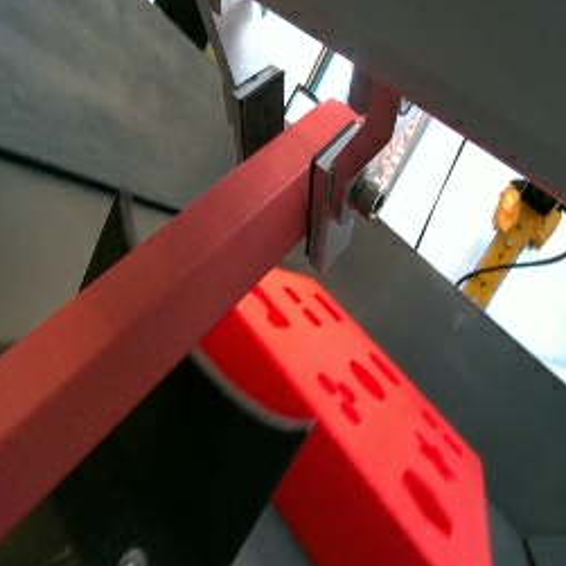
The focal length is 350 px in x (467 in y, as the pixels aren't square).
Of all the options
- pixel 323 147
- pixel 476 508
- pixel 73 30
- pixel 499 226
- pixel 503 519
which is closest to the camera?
pixel 323 147

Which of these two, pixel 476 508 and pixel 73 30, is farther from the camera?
pixel 73 30

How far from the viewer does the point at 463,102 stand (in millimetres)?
63

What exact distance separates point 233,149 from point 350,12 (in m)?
0.541

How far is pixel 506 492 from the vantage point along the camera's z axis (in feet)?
1.480

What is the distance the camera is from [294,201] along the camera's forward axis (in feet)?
0.407

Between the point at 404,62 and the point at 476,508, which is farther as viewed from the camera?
the point at 476,508

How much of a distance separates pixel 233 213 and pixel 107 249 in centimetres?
8.5

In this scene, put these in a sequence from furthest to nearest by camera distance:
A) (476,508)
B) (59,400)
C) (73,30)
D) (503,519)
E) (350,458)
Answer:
1. (503,519)
2. (73,30)
3. (476,508)
4. (350,458)
5. (59,400)

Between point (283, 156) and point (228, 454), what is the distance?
0.280ft

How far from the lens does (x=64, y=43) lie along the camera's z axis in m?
0.325

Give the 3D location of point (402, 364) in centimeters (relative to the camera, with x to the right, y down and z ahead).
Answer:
(17.3, 8.8, 51.2)

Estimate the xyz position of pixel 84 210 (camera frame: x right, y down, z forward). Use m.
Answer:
(-0.172, -0.047, 0.298)

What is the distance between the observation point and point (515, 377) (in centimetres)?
46.8

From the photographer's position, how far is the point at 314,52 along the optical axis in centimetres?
376.8

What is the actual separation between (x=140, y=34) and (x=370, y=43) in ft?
1.454

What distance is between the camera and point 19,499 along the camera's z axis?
0.297ft

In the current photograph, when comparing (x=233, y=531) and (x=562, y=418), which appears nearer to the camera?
(x=233, y=531)

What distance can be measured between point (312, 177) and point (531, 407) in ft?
1.570

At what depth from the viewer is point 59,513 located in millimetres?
121

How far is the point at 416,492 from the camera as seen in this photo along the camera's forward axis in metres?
0.224

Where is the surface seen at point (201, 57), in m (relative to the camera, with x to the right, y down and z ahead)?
(-0.125, -0.261, 0.537)

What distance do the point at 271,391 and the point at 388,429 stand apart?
96 millimetres
